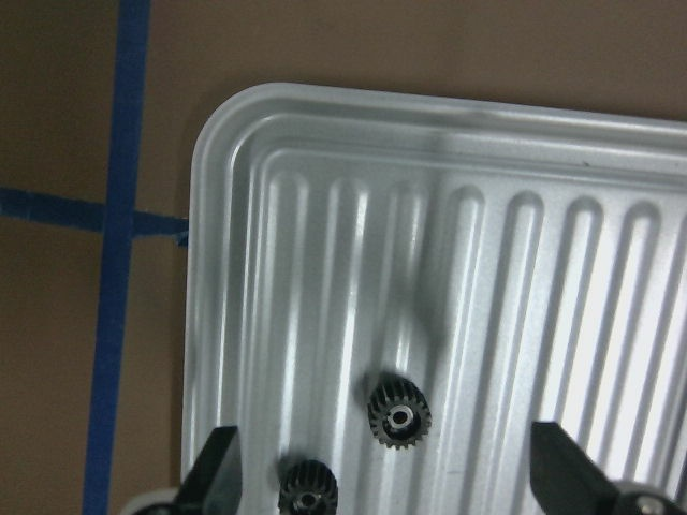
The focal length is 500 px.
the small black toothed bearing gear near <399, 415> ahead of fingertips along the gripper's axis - 15 mm.
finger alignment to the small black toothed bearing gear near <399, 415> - 7 mm to the right, then 2 mm up.
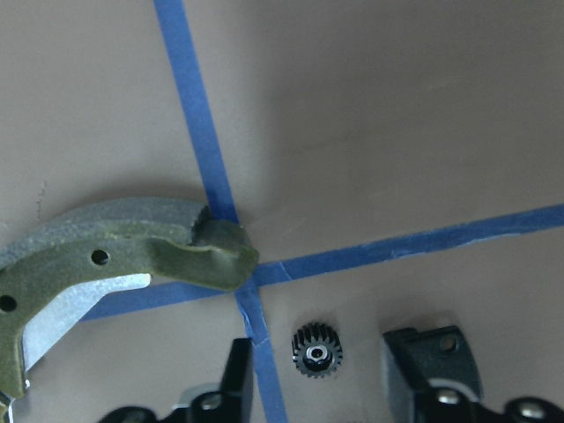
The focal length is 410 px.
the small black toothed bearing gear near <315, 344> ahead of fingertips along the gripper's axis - 25 mm.
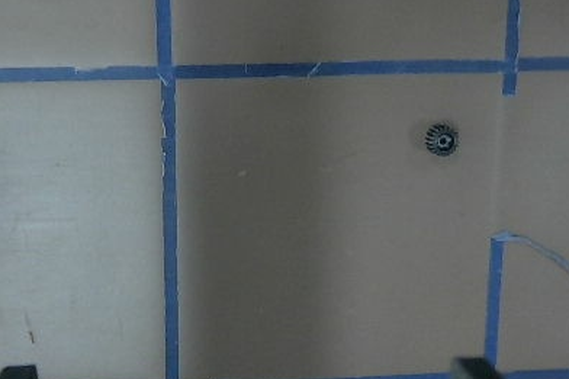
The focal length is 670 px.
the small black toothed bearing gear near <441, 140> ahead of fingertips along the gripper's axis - 298 mm.
